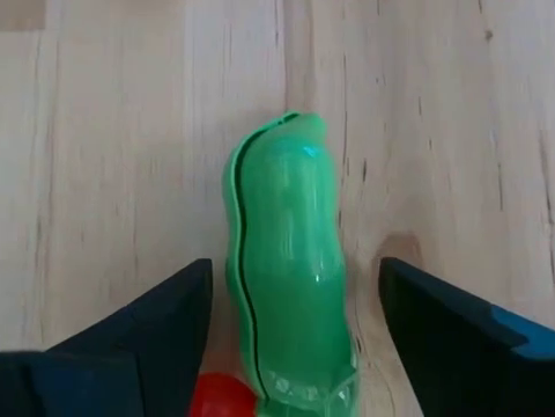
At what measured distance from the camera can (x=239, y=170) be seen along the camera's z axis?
0.323 feet

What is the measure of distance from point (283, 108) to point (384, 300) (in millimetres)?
67

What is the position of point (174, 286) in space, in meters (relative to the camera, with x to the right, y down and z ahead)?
(-0.023, 0.017, 0.083)

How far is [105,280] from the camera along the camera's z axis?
0.386ft

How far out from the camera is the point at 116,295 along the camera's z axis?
0.117 meters

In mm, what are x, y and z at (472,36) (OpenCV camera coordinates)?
(64, -57, 125)

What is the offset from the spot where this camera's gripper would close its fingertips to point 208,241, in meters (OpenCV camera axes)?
(-0.029, -0.009, 0.009)

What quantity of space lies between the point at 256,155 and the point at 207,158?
0.031 meters

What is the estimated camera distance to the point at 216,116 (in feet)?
0.404

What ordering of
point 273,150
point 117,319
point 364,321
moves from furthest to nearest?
1. point 364,321
2. point 273,150
3. point 117,319

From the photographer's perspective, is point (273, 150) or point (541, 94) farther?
point (541, 94)

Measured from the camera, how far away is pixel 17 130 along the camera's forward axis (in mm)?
124

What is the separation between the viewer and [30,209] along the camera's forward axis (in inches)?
4.76

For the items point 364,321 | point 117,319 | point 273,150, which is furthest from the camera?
point 364,321

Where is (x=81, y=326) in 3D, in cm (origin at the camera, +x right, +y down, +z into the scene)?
(-6.2, 3.7, 11.6)

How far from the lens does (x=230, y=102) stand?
0.406 ft

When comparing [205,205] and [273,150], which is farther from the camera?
[205,205]

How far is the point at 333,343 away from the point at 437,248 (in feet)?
0.161

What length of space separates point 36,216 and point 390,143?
11.8 cm

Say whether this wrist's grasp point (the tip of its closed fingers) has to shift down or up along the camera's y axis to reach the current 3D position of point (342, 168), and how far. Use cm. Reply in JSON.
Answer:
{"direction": "up", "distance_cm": 3.2}

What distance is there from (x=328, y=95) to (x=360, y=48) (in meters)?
0.019

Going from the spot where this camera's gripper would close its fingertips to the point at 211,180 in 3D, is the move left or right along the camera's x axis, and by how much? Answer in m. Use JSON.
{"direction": "left", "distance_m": 0.028}

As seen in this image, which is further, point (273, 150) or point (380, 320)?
point (380, 320)

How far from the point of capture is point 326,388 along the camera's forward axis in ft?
0.298

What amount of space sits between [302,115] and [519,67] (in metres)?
0.073

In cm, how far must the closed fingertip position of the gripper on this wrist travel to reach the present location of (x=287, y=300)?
2.0

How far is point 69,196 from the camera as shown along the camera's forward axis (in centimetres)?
12.1
